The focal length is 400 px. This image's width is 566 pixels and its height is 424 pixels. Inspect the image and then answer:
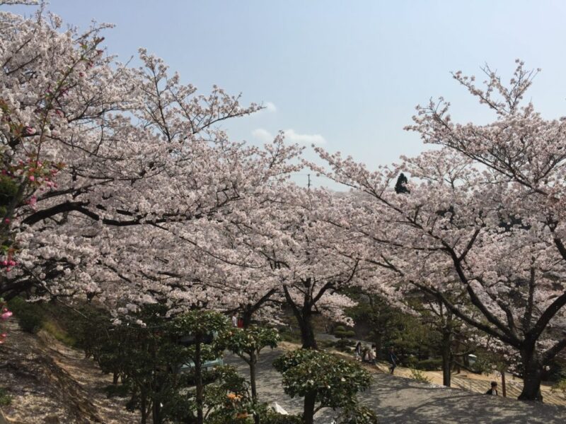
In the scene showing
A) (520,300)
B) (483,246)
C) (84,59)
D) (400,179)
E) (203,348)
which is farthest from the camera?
(400,179)

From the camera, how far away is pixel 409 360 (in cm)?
2369

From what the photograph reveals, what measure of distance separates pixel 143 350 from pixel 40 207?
3.58 metres

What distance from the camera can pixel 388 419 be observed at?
922 cm

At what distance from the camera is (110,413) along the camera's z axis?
1072 centimetres

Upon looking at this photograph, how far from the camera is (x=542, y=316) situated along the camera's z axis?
29.7 ft

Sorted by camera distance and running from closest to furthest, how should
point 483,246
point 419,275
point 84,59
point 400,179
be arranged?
1. point 84,59
2. point 419,275
3. point 483,246
4. point 400,179

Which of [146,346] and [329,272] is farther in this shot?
[329,272]

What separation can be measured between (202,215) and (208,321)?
192 cm

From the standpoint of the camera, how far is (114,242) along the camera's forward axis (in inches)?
302

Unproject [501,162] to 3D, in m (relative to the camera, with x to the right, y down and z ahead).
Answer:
(4.43, -0.99, 8.10)

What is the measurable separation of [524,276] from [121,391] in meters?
11.4

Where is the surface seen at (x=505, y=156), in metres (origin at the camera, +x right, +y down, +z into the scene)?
(4.44, -1.11, 7.99)

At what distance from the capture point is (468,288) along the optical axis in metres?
9.02

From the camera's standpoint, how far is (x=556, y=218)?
25.0 feet

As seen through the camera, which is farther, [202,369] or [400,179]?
[400,179]

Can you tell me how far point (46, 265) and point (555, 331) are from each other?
24095mm

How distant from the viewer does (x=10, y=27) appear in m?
7.45

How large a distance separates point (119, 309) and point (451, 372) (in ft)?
68.5

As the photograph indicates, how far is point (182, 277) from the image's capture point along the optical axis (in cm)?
918

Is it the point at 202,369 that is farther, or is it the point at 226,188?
the point at 202,369

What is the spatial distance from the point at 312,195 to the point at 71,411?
8.72m

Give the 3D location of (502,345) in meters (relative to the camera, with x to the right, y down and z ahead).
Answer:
(9.42, 5.72, 17.17)
